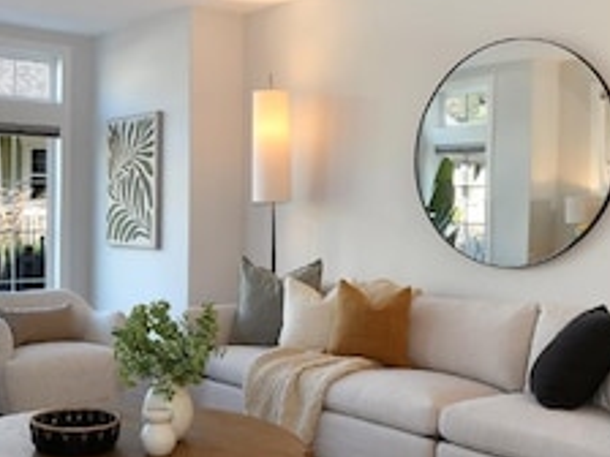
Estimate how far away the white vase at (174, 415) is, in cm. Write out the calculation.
Edges: (141, 412), (194, 412)
True size: about 19.6 cm
Size in the image = 194 - 141 = 53 px
Focal length: about 840 px
Distance = focal length * true size / size in the image = 840 * 19.6 / 53 = 310.6 cm
